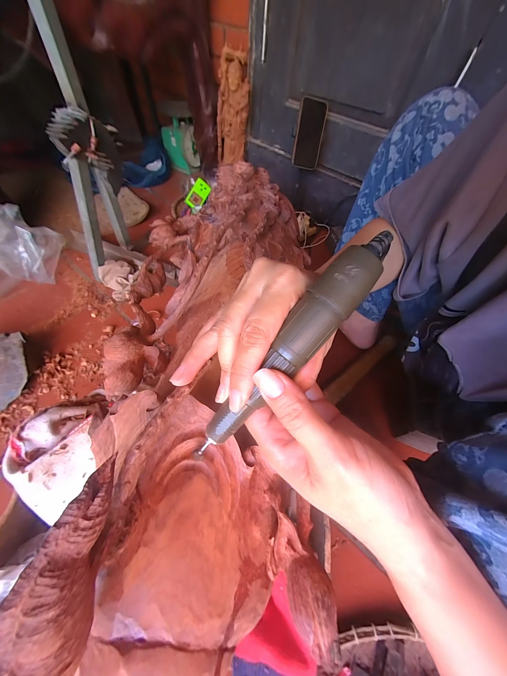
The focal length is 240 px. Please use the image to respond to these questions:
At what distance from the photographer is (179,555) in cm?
13.0

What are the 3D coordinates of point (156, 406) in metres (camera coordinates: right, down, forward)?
(-0.069, 0.048, 0.167)

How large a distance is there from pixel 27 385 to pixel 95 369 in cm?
11.6

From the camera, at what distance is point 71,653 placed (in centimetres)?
9.2

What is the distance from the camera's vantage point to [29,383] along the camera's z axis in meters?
0.46

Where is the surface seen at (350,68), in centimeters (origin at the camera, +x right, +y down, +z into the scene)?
(25.0, -69.1, 60.6)

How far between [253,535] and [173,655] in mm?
61

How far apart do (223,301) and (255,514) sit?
0.703 ft

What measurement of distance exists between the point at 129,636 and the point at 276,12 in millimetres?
1009

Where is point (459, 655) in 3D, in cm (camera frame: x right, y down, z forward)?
(10.5, 16.2, 12.0)

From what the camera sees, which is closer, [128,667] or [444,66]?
[128,667]

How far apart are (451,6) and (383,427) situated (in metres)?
0.82

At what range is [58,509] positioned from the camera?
0.836 feet

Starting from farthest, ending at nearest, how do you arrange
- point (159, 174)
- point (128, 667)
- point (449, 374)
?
point (159, 174) > point (449, 374) > point (128, 667)

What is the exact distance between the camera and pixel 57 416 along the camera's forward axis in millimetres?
294

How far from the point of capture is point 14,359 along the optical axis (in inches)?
17.24

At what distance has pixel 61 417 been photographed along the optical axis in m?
0.30

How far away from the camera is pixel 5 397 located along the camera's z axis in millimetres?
435

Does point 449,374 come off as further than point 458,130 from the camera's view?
No

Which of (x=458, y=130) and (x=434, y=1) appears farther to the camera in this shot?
(x=434, y=1)

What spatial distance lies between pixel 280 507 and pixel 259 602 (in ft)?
0.17

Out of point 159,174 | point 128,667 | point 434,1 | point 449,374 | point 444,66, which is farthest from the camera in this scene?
point 159,174

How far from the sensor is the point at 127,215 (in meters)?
0.77
